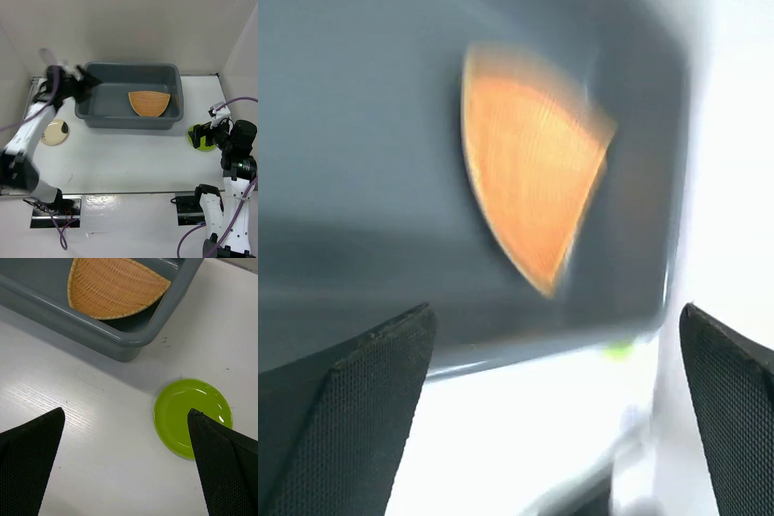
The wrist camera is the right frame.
Query: How far do I shift left or right to line up with the bin located at [357, 129]?
Result: 17.7 cm left
Query: How far do I shift left or right to line up with the orange plate located at [529, 161]?
Result: 4.7 cm left
Query: how far till the fingertips are even with the orange plate located at [529, 161]
Result: 32.7 cm
Query: How much further along its pointing direction must the tool tip go to reach the level of the bin located at [357, 129]?
Result: 22.7 cm
